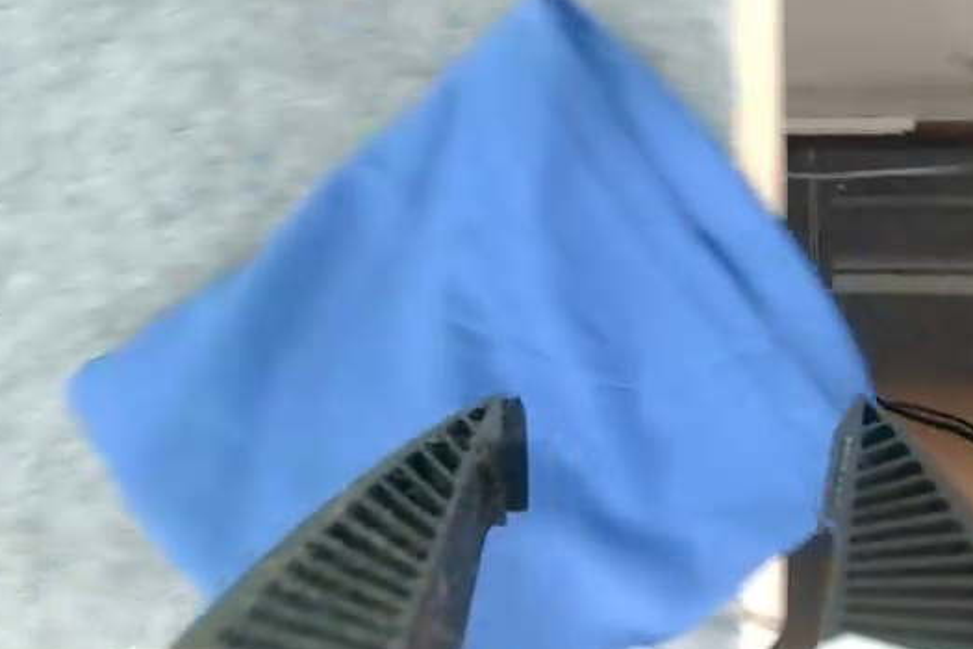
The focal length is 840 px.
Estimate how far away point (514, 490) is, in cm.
12.7
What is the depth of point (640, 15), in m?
0.25
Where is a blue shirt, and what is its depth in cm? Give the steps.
Position in the image: (527, 327)
Edges: (313, 194), (681, 633)
Size in the image = sqrt((681 - 313)^2 + (633 - 194)^2) = 573 px
Real size ≈ 16.5 cm
Distance from the camera = focal length * real size / size in the image = 840 * 16.5 / 573 = 24.2 cm
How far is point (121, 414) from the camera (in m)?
0.25
